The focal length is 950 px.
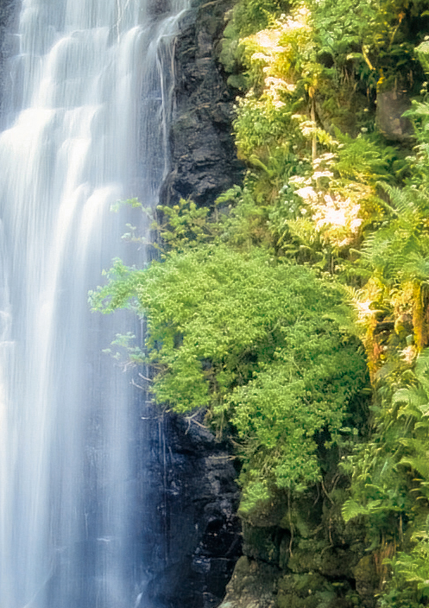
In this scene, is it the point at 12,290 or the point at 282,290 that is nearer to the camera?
the point at 282,290

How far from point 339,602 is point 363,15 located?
7.24 meters

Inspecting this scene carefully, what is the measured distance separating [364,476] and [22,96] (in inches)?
522

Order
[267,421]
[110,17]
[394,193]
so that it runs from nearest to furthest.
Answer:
[394,193] < [267,421] < [110,17]

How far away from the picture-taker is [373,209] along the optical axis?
470 inches

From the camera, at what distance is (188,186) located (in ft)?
58.7

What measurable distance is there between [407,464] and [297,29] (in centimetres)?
663

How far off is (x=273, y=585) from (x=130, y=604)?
477 cm

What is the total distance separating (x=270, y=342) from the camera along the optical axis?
1205cm

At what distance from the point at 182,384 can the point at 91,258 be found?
21.7 feet

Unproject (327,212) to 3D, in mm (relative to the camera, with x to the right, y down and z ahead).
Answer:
(1462, -1194, 12318)

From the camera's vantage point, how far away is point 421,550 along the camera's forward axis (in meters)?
8.27

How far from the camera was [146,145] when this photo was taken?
18.9 meters

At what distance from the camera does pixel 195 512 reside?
57.5 feet

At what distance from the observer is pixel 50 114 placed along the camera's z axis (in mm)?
19840

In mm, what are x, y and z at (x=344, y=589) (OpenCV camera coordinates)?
(1517, 3323, 11579)

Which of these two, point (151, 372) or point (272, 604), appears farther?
point (151, 372)

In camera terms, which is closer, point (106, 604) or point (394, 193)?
point (394, 193)

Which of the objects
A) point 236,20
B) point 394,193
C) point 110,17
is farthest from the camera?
point 110,17

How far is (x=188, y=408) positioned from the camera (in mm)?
12378

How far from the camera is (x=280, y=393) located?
37.1 ft

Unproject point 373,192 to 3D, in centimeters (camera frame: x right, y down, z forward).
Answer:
(198, -140, 1185)

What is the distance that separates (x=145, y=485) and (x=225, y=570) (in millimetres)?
2074
